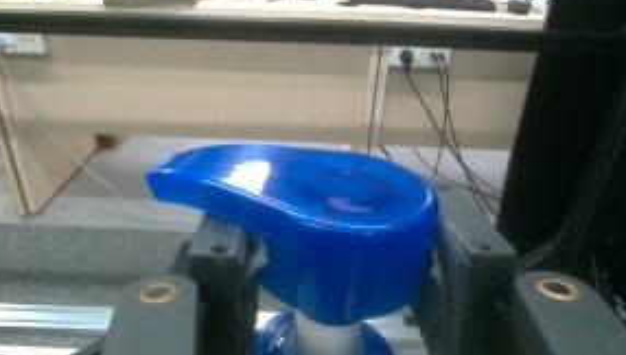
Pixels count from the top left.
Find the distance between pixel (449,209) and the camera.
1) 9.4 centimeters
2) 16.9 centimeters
1

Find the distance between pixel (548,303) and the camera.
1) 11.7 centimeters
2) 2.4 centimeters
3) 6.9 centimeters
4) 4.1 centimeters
3

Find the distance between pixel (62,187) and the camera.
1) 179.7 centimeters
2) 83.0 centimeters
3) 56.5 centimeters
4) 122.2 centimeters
1

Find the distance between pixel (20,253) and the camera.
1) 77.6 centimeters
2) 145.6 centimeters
2

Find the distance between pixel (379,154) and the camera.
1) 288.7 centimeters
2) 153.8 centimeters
2

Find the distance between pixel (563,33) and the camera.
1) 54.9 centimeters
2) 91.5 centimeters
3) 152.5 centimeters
2

